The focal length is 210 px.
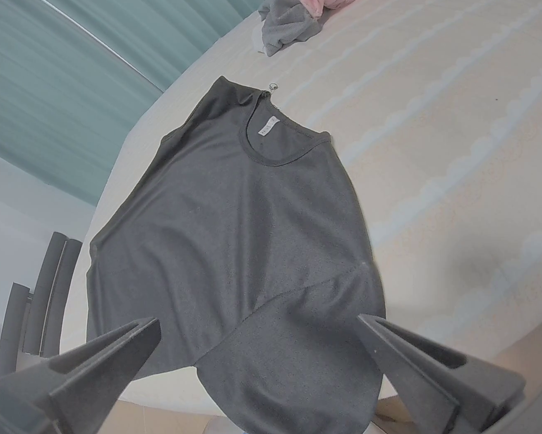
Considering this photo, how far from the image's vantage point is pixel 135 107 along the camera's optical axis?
1.386 m

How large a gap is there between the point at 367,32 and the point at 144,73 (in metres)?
1.614

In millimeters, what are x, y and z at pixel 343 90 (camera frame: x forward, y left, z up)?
(231, -90, 151)

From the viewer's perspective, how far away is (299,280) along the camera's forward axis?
0.160 metres

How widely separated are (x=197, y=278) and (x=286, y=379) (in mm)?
140

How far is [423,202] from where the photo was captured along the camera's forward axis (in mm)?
138

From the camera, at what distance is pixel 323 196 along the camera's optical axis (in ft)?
0.601

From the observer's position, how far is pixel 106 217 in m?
0.612

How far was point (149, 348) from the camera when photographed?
77 mm

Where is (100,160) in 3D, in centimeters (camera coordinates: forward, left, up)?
(165.5, 164.3, 55.4)

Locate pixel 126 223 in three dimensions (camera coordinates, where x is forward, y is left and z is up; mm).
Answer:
(425, 330, -16)

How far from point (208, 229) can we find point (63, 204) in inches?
101.74

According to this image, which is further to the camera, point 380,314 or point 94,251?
point 94,251

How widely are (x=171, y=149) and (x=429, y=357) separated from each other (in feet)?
1.563

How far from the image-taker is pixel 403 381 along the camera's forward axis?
5.6 cm

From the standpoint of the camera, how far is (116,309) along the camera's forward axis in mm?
310

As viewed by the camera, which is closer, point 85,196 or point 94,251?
point 94,251

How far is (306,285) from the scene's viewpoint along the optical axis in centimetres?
15.5

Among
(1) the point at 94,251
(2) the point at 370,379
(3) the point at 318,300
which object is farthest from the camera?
(1) the point at 94,251

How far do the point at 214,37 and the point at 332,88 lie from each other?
146.9cm

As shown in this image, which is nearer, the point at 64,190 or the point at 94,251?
the point at 94,251

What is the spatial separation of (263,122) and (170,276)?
0.800ft

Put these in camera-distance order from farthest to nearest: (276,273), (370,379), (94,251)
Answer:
1. (94,251)
2. (276,273)
3. (370,379)
